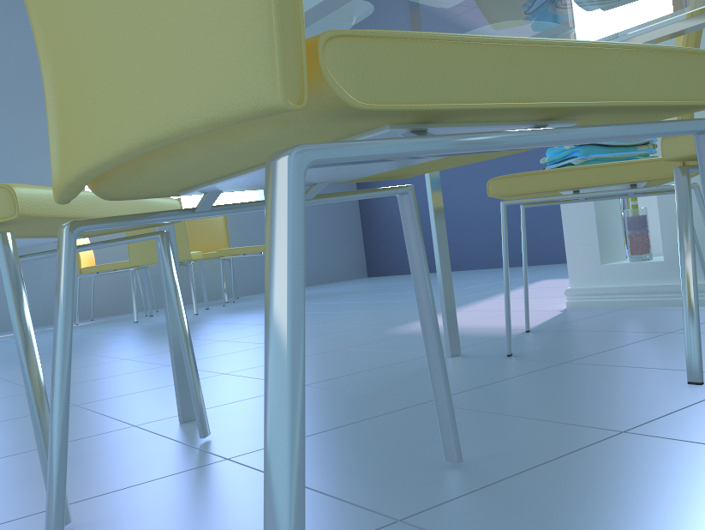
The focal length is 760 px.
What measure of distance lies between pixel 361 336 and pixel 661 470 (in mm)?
1583

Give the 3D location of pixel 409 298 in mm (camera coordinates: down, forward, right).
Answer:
(162, 3732, 279)

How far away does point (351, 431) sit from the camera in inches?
43.9

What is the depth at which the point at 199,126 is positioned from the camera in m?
0.39

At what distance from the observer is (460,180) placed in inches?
234

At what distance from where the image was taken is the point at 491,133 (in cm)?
42

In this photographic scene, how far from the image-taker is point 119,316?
549cm

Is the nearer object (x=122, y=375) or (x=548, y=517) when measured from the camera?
(x=548, y=517)

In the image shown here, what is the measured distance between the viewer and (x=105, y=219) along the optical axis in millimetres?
635

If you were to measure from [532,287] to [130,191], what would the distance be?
297 cm

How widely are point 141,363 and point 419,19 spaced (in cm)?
162

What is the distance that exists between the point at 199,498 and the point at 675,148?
32.1 inches

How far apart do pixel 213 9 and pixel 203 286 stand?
469 cm

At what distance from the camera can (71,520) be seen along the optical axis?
844 millimetres

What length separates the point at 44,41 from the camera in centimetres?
57

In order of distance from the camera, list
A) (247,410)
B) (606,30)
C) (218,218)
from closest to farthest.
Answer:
(606,30), (247,410), (218,218)

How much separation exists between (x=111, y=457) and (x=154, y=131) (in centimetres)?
86

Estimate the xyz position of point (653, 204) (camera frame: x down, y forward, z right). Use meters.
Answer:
(-0.20, 2.51, 1.01)

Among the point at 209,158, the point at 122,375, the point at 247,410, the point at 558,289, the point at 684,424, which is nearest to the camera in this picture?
the point at 209,158

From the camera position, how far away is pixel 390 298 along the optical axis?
3905 millimetres

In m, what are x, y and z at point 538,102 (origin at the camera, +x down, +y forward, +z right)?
(-0.10, 0.44, 0.11)

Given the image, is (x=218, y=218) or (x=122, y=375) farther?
(x=218, y=218)

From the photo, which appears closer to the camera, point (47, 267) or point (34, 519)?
point (34, 519)
